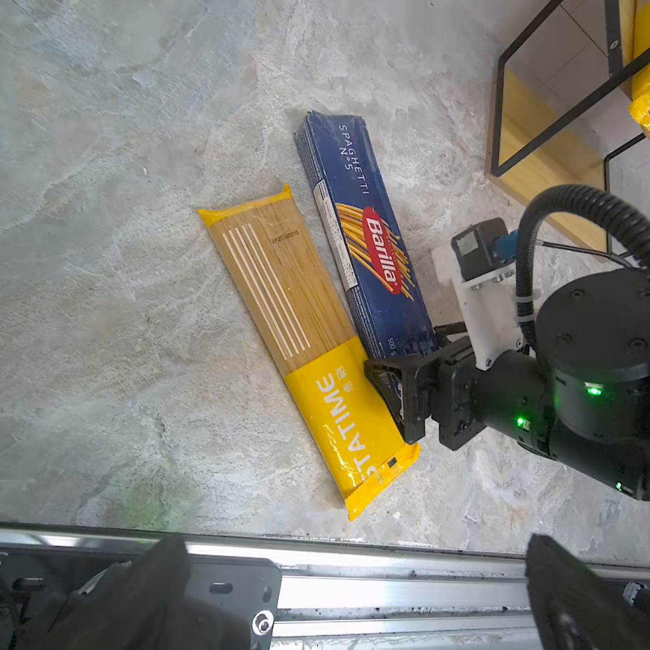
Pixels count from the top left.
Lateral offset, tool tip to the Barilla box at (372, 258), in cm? 1.1 cm right
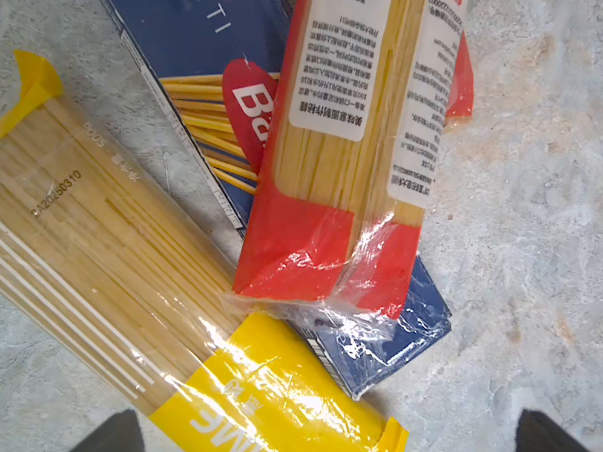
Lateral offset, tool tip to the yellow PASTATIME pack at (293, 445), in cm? 2.1 cm left
